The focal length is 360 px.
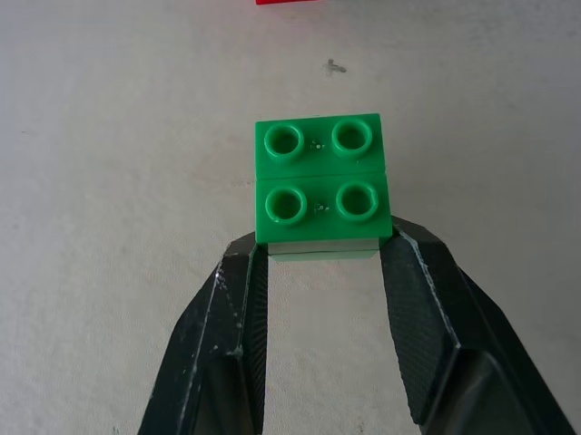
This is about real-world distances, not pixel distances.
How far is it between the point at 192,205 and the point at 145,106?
45 mm

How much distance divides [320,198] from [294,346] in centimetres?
4.5

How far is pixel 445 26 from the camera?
0.444 feet

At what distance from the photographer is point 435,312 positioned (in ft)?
0.205

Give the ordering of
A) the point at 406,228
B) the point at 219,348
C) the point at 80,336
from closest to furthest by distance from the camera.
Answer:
the point at 219,348 < the point at 406,228 < the point at 80,336

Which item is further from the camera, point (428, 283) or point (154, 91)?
point (154, 91)

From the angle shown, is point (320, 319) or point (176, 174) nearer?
point (320, 319)

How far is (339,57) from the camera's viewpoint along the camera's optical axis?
0.431 feet

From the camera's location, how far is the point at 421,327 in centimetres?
6.8

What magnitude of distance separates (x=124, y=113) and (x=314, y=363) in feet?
0.358

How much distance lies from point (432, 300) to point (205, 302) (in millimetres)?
42

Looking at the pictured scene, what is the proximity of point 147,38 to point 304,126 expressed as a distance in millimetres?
88

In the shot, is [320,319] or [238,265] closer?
[238,265]

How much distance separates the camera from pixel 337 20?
0.137 metres

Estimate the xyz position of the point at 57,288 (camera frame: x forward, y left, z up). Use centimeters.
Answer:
(11.9, 7.8, -2.3)

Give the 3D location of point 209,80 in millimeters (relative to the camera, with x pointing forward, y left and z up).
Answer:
(132, 30, 51)

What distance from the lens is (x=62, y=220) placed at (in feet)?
0.407

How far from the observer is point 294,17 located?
137mm

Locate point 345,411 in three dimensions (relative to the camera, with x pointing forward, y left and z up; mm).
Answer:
(105, -16, -57)

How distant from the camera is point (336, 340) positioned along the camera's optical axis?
4.00 inches

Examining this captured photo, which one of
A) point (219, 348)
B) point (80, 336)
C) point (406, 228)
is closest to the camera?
point (219, 348)

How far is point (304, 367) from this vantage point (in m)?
0.105
